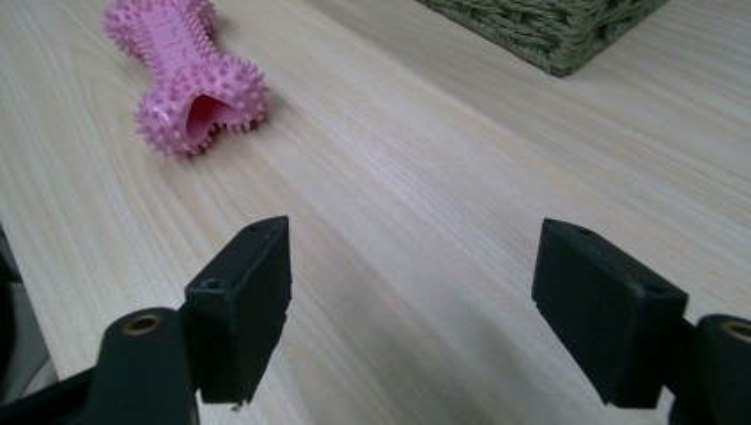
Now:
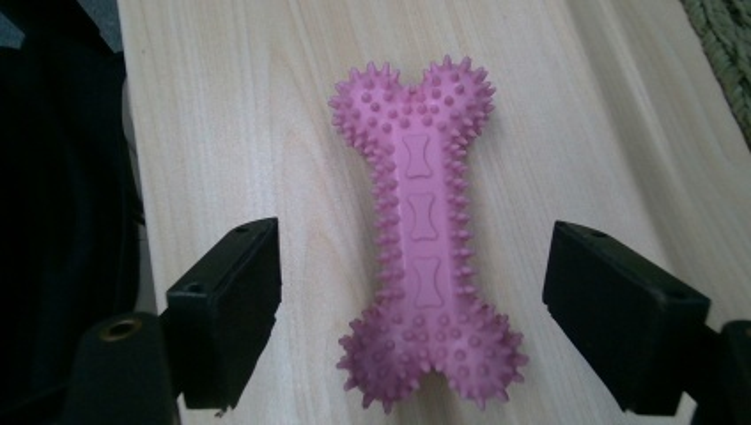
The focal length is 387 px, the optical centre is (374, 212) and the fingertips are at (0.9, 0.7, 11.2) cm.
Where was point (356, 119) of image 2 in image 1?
[118, 21]
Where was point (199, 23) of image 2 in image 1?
[12, 57]
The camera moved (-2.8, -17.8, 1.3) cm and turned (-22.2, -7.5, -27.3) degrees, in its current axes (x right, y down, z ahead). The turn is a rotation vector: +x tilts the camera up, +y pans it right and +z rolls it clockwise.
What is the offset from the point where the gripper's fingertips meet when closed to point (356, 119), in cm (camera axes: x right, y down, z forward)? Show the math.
In image 1: (118, 21)
Lens distortion: small
Corrected for the turn = (118, 21) rotated by (22.2, 7.5, 27.3) degrees = (289, -330)
Disparity in y = -330 − 119 = -449 px
Pixels from centre = -330 − 212 = -542 px
Depth = (focal length × move down − pixels from centre × move ahead) ÷ disparity = (387 × (-17.8) − (-542) × 1.3) ÷ (-449) = (-6888.6 − (-704.6)) ÷ (-449) = -6184 ÷ (-449) = 13.8 cm
Right of the camera = (x − centre x) × depth ÷ focal length = (356 − 374) × 13.8 ÷ 387 = -0.6 cm
Down from the camera = (y − centre y) × depth ÷ focal length = (119 − 212) × 13.8 ÷ 387 = -3.3 cm
Offset = (right, down, depth) − fingertips = (-0.6, -3.3, 13.8) − (0.9, 0.7, 11.2) = (-1.5, -4.0, 2.6) cm
Is that point where the fingertips would close? no
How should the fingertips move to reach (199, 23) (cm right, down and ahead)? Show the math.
In image 1: (12, 57)
Lens distortion: small
Corrected for the turn = (12, 57) rotated by (22.2, 7.5, 27.3) degrees = (157, -325)
Disparity in y = -325 − 23 = -348 px
Pixels from centre = -325 − 212 = -537 px
Depth = (focal length × move down − pixels from centre × move ahead) ÷ disparity = (387 × (-17.8) − (-537) × 1.3) ÷ (-348) = (-6888.6 − (-698.1)) ÷ (-348) = -6190.5 ÷ (-348) = 17.8 cm
Right of the camera ≈ -8.2 cm
Down from the camera ≈ -8.8 cm
Offset = (right, down, depth) − fingertips = (-8.2, -8.8, 17.8) − (0.9, 0.7, 11.2) = (-9.1, -9.5, 6.6) cm
Is that point where the fingertips would close? no
